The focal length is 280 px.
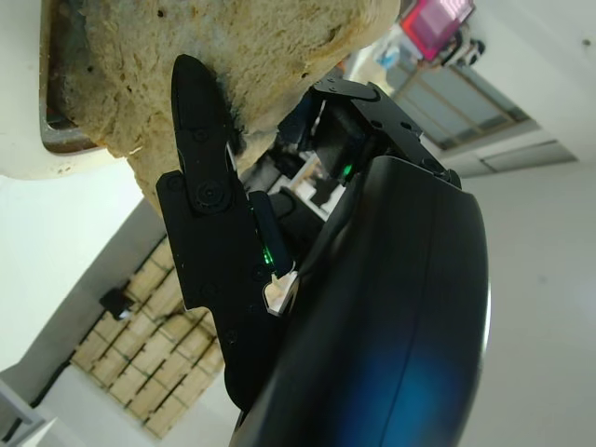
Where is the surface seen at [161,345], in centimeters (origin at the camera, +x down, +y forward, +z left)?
(127.1, 285.6, 130.4)

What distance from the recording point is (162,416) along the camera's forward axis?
2795 millimetres

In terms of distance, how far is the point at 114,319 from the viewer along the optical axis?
2803 millimetres

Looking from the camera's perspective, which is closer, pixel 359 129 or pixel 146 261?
pixel 359 129

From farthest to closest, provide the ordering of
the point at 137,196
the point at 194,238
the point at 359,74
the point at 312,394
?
the point at 359,74 → the point at 137,196 → the point at 194,238 → the point at 312,394

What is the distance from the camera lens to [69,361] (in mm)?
2835

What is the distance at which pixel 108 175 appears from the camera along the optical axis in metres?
0.44

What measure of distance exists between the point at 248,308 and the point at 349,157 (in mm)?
64

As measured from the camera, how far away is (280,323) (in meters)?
0.07

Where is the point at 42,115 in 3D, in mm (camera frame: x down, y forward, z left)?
(-42, 109, 98)

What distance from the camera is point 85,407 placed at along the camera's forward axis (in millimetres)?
2783

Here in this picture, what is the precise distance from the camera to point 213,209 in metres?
0.07

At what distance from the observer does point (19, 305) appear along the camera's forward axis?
0.47 metres

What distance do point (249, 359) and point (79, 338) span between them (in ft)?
12.21

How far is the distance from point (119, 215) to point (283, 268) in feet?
1.92

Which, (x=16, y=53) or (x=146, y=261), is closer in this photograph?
(x=16, y=53)

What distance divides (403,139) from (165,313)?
322.0 centimetres
